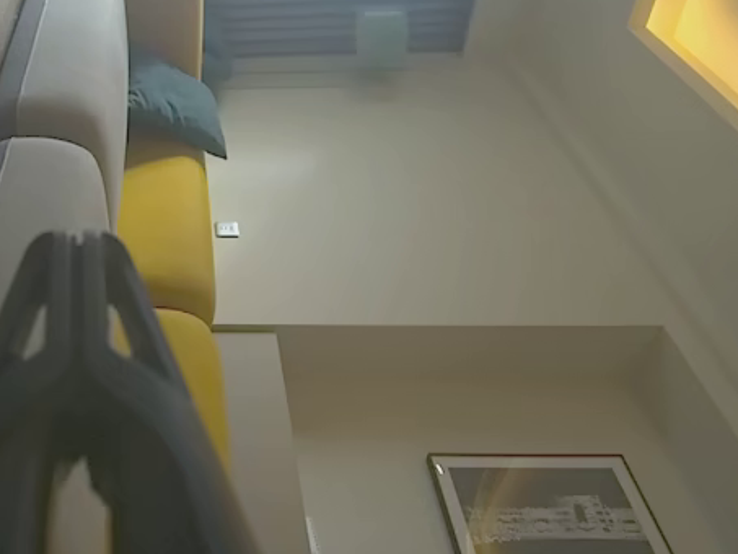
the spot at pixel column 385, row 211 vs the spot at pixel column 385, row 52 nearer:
The spot at pixel column 385, row 211
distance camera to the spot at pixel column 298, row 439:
2.53 metres
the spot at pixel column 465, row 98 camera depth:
3.76 metres
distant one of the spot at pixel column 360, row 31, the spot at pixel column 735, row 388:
The spot at pixel column 360, row 31
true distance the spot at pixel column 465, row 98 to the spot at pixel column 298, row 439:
1.88 metres
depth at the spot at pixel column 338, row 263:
2.82 metres
